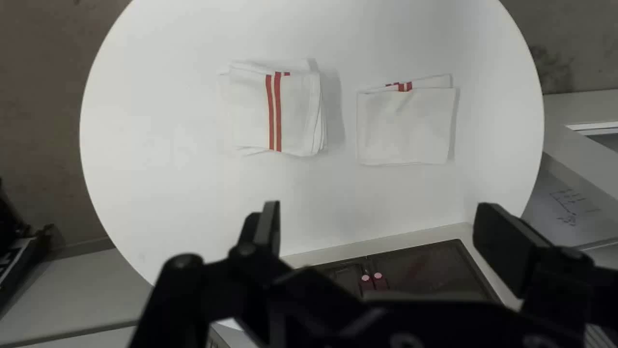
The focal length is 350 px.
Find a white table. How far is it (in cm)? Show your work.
Pixel: (169, 169)
Endpoints: (79, 126), (541, 155)
Size in pixels = sqrt((541 - 79)^2 + (155 - 126)^2) = 463 px
Actual size: about 89.8 cm
Depth = focal length * actual size / size in pixels = 350 * 89.8 / 463 = 67.9 cm
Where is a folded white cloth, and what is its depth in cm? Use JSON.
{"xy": [405, 127], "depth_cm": 65.4}
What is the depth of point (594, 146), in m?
1.00
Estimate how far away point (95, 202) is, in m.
0.74
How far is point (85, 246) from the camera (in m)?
1.70
